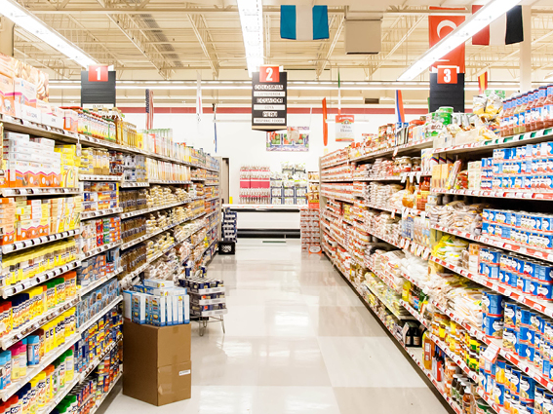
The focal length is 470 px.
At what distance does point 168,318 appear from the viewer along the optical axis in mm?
4135

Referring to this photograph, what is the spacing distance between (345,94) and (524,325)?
17.3 m

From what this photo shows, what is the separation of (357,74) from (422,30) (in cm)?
471

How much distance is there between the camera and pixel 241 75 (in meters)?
18.3

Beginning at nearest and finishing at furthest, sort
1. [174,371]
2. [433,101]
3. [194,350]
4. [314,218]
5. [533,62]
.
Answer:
[174,371]
[194,350]
[433,101]
[314,218]
[533,62]

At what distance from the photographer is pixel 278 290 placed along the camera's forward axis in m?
8.57

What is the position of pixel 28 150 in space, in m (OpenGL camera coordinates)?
(-1.52, 0.35, -2.82)

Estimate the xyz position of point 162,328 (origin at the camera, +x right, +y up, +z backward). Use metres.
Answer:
(-0.99, -1.06, -4.02)

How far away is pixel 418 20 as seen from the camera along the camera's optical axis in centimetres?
1122

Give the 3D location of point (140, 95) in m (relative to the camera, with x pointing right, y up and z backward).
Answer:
(-5.68, 4.65, -19.37)

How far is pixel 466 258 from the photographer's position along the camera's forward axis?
13.0 feet

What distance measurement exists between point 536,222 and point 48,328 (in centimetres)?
317

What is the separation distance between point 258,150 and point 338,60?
453 centimetres

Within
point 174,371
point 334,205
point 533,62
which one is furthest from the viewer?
point 533,62

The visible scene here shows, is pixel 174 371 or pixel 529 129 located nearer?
pixel 529 129

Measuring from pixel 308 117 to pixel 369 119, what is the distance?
259 cm

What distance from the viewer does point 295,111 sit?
1924 centimetres

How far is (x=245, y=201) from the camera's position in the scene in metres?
17.8

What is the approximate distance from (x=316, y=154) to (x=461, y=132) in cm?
1475

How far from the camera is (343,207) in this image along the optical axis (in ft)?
32.3

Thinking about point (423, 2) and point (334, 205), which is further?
point (334, 205)

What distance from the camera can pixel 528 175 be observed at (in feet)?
9.56

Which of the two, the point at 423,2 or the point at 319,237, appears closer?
the point at 423,2
